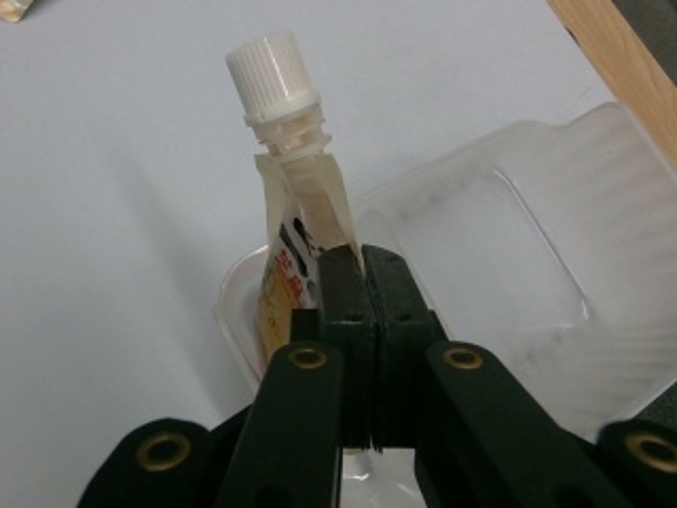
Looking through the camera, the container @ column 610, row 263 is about 0.29 meters away.
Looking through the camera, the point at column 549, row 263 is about 0.32 meters away.
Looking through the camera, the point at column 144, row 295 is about 0.25 meters away.
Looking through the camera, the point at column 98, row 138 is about 0.27 meters away.
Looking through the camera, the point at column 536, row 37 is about 0.36 meters away.
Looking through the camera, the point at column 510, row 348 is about 0.30 meters away.
